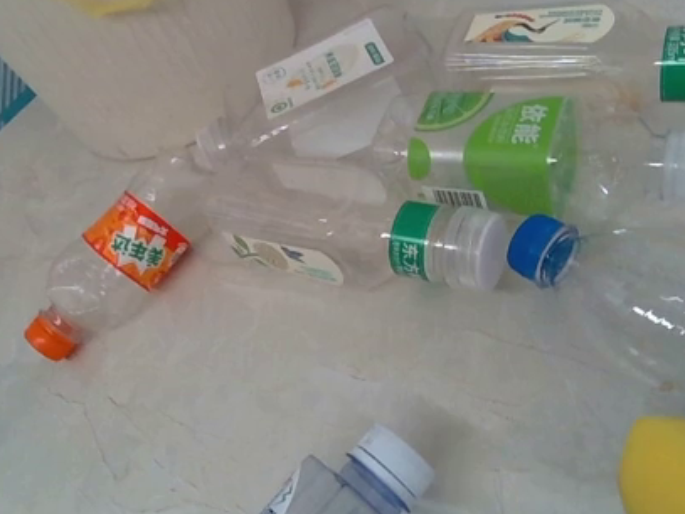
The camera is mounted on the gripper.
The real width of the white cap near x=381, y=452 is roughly 18 mm.
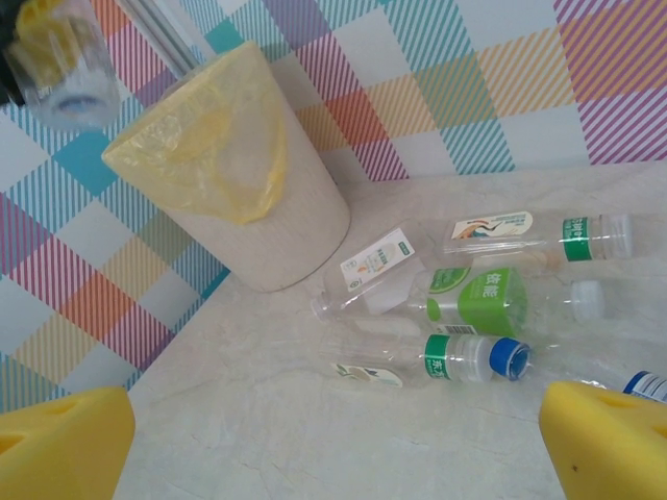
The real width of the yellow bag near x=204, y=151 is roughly 214 mm.
